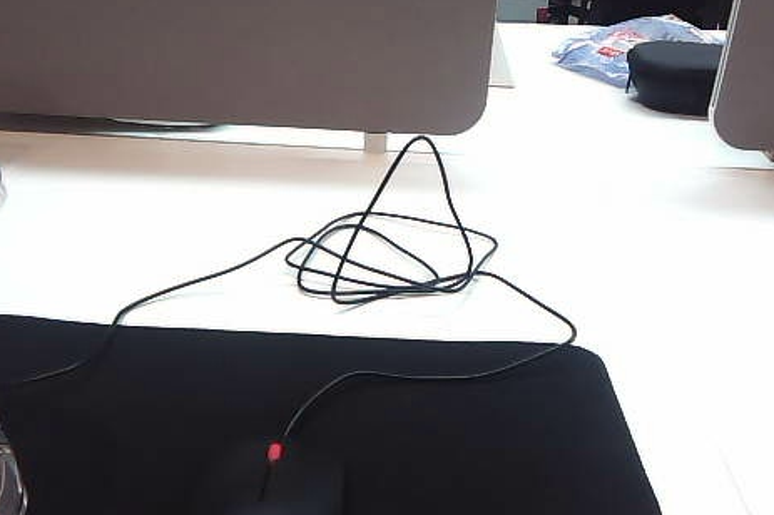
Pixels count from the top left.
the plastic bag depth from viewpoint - 105.2 cm.
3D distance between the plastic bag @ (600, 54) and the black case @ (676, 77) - 21.7 cm.
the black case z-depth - 85.3 cm.
